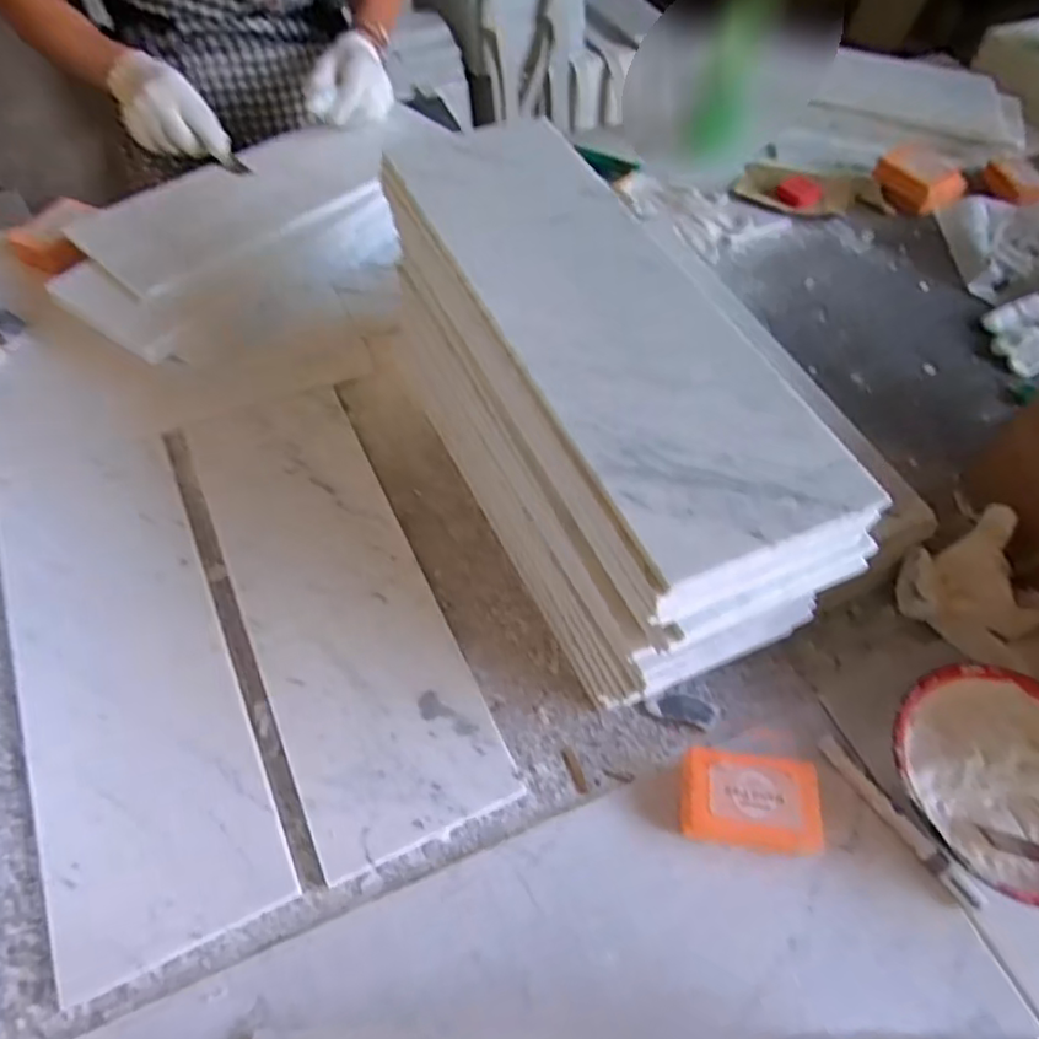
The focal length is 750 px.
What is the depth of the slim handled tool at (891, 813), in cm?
55.1
